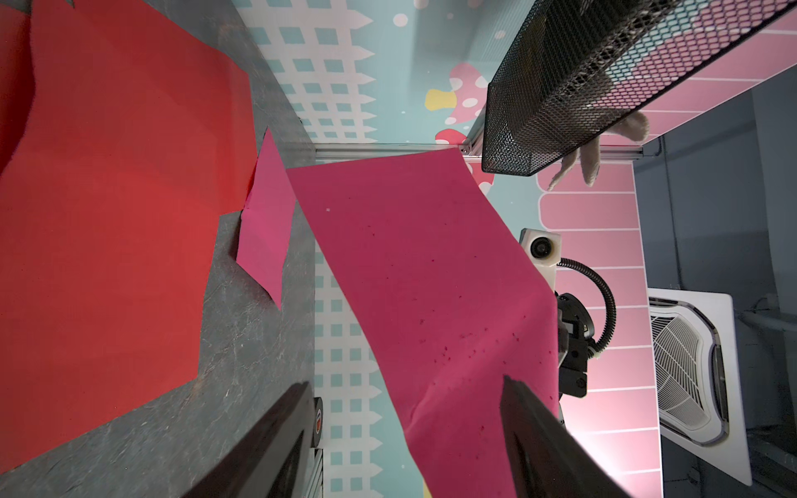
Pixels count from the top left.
The lateral shift required before the jaws line up with the magenta sheet @ column 449, row 296 is 2.7 centimeters right.
To bring the tool in line with the magenta-pink paper @ column 267, row 216, nudge it left.
Relative to the camera, the magenta-pink paper @ column 267, row 216 sits at a depth of 38.8 centimeters.
The forward distance from the fingertips along the gripper's axis to the magenta sheet @ column 449, row 296 is 6.8 centimeters.
